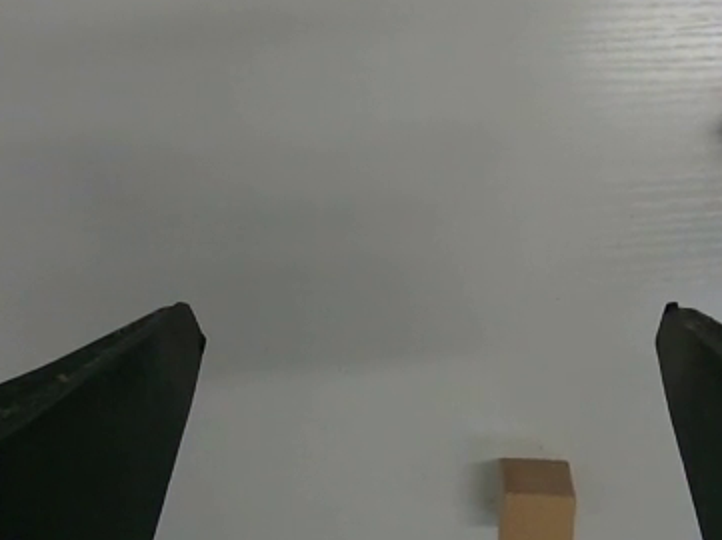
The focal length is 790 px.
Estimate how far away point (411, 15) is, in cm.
29.8
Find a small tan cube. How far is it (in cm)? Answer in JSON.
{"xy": [539, 497], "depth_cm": 31.0}
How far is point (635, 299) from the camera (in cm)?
32.0
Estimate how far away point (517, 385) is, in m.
0.329
